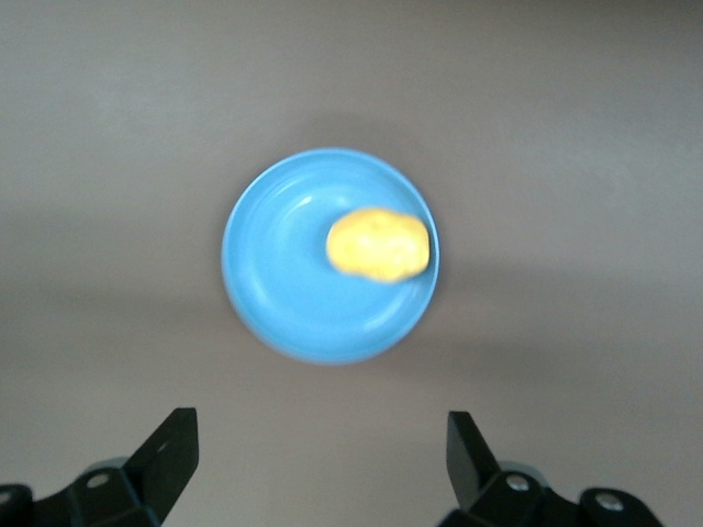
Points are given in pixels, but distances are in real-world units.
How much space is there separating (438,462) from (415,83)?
0.380 metres

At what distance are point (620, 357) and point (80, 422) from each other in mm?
561

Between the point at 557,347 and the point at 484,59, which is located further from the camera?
the point at 557,347

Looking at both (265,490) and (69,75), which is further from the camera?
(265,490)

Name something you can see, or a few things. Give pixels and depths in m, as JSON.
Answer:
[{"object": "plate", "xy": [287, 286], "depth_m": 0.408}, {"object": "potato", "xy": [376, 245], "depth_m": 0.359}]

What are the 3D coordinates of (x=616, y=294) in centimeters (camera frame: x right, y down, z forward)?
(26.0, 2.9, 41.9)

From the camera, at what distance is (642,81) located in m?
0.387

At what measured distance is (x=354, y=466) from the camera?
44.8 cm

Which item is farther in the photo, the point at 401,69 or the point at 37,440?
the point at 37,440

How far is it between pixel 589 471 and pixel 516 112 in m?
0.379

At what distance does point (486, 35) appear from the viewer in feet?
1.245

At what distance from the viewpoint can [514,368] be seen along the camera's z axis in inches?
16.95

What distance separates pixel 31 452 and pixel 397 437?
386 millimetres

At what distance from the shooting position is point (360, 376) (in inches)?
17.00

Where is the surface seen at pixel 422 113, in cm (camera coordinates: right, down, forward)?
(6.3, -14.0, 39.1)

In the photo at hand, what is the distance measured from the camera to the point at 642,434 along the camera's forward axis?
44.2 cm

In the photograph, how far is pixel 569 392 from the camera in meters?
0.435

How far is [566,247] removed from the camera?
1.349 ft
